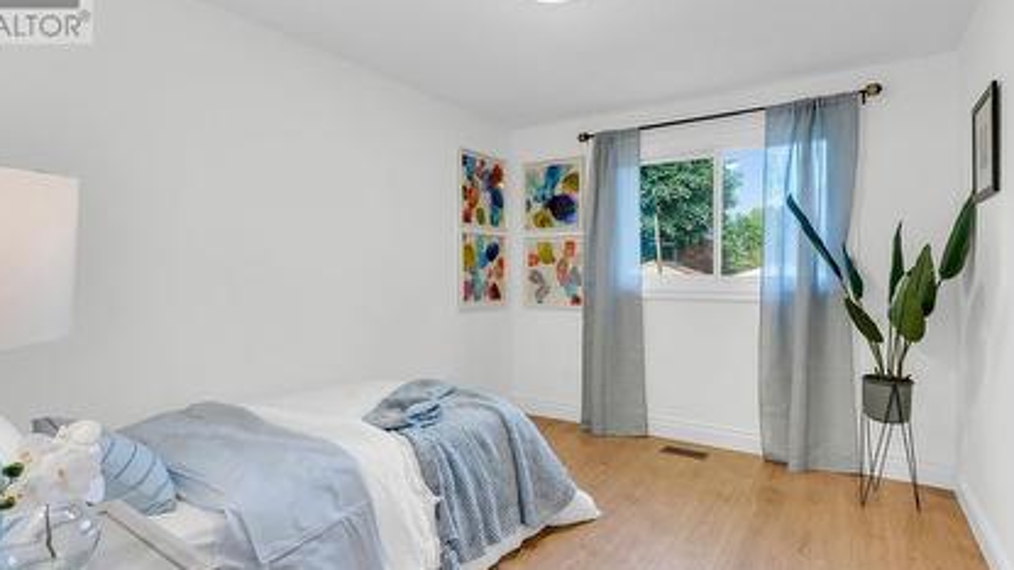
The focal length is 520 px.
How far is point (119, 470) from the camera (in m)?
1.35
